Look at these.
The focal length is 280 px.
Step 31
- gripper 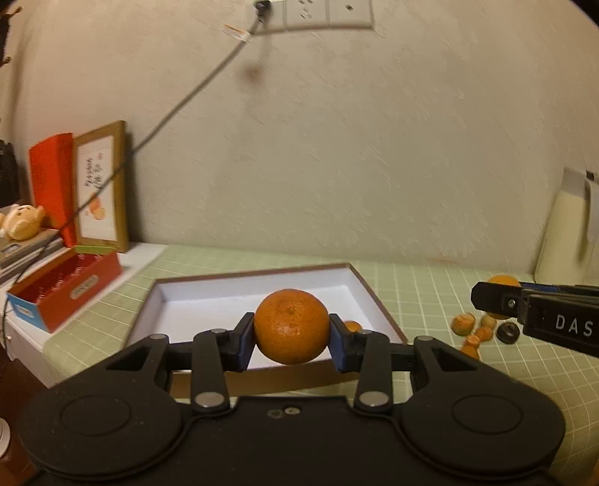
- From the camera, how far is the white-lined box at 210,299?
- 18 inches
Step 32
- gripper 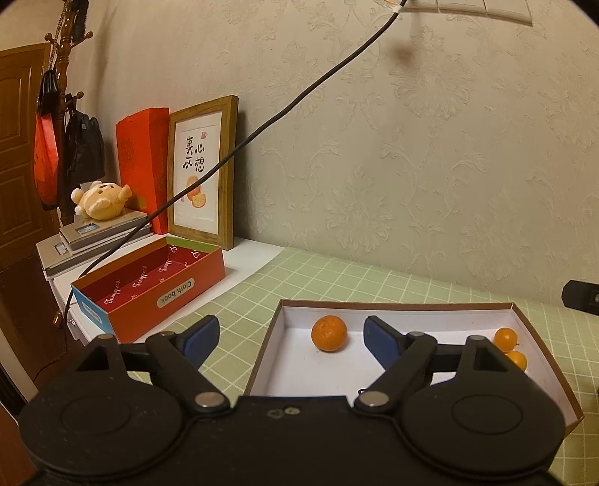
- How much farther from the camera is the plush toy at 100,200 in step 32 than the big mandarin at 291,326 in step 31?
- 21 inches
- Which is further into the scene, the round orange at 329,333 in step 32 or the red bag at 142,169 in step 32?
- The red bag
